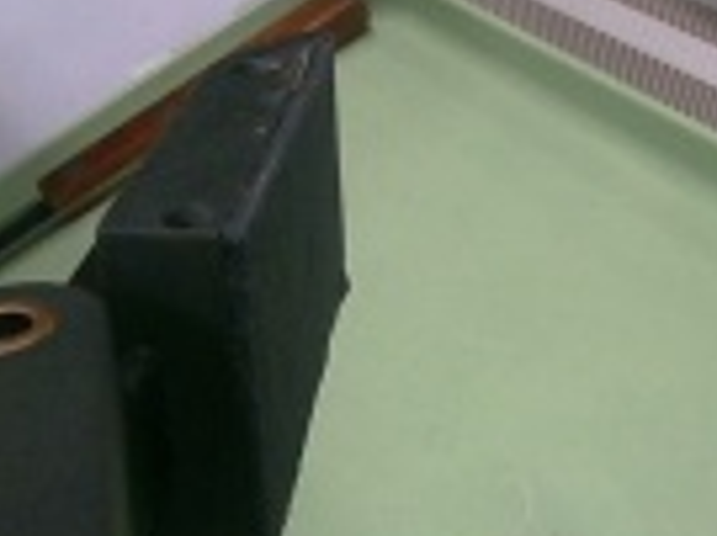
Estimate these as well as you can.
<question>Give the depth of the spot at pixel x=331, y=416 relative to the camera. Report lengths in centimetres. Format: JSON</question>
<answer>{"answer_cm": 23.5}</answer>
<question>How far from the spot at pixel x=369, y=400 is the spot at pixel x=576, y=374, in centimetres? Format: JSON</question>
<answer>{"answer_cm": 4.2}</answer>
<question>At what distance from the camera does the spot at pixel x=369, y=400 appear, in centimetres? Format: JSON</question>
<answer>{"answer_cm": 23.4}</answer>
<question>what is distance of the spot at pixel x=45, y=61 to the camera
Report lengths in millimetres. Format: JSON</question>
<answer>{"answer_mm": 375}</answer>
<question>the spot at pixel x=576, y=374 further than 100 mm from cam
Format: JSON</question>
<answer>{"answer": true}</answer>
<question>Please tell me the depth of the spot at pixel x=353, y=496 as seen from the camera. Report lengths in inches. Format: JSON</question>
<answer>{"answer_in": 8.7}</answer>
